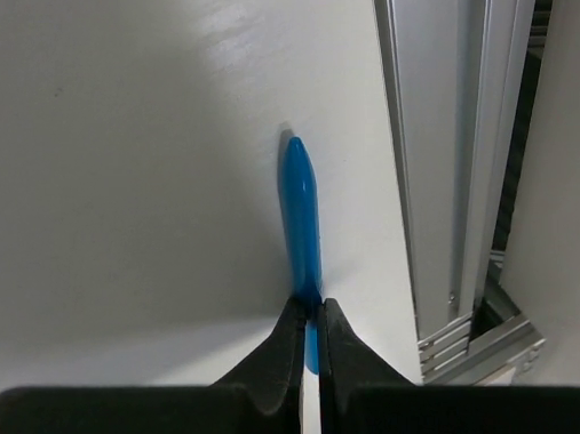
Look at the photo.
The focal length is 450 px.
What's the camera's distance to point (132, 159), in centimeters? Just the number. 8
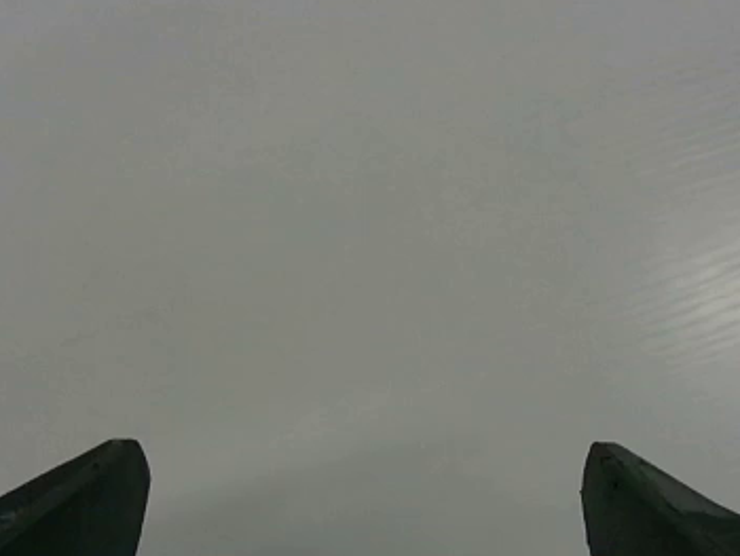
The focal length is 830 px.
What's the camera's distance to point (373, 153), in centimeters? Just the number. 35
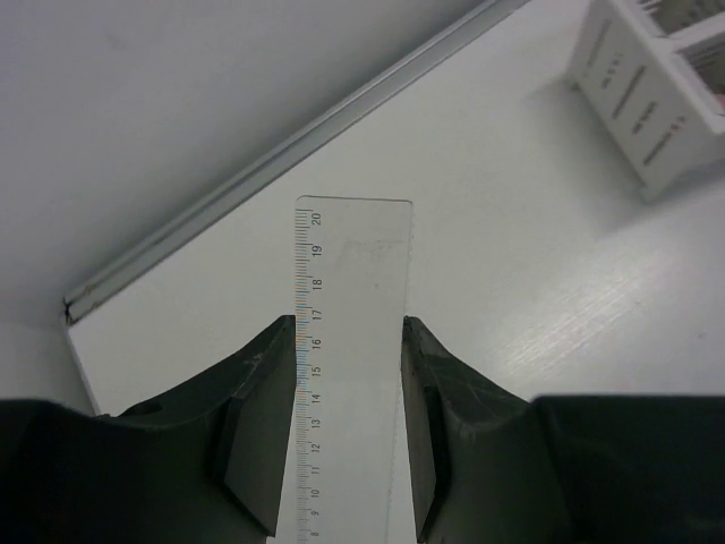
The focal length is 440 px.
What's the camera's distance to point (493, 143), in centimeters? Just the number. 53
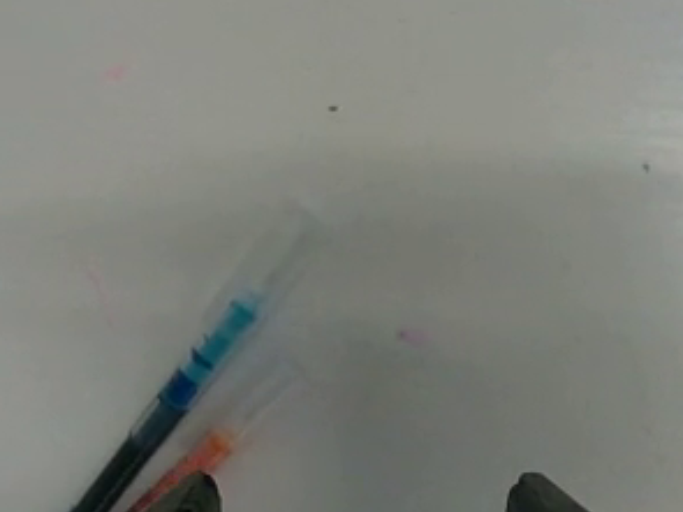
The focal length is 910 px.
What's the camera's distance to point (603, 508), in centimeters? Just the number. 22
